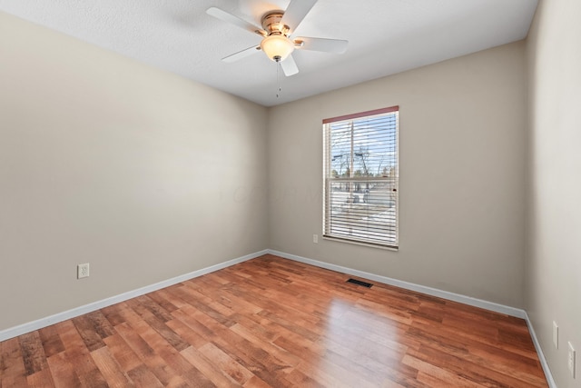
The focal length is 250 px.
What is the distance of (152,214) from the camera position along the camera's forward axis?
279 cm

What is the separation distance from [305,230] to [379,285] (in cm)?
127

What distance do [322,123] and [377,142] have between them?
832 millimetres

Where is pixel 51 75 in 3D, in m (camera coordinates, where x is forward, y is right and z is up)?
(2.13, -2.01, 0.99)

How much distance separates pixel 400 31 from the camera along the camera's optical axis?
2.10 m

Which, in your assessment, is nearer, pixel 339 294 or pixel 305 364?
pixel 305 364

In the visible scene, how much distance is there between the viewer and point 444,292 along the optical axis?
262cm

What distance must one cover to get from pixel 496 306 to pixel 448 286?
396 millimetres

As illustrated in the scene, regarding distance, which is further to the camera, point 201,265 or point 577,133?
point 201,265

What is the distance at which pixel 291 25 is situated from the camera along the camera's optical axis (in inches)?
68.5

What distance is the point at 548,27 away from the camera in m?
1.55

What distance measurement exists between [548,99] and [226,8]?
225 centimetres

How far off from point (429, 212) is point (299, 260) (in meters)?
1.95

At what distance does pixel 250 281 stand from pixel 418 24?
303 centimetres

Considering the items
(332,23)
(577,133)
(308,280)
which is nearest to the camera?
(577,133)

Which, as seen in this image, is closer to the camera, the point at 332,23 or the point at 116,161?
the point at 332,23

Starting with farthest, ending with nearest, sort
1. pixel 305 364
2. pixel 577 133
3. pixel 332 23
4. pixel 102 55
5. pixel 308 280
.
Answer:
pixel 308 280, pixel 102 55, pixel 332 23, pixel 305 364, pixel 577 133

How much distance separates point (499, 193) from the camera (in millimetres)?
2322

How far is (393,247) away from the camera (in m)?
2.98

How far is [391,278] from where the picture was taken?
117 inches

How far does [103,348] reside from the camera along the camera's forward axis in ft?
6.01

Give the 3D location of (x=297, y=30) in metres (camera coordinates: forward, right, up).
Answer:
(2.13, 0.06, 1.38)

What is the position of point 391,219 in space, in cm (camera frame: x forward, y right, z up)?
(300, 120, -30)
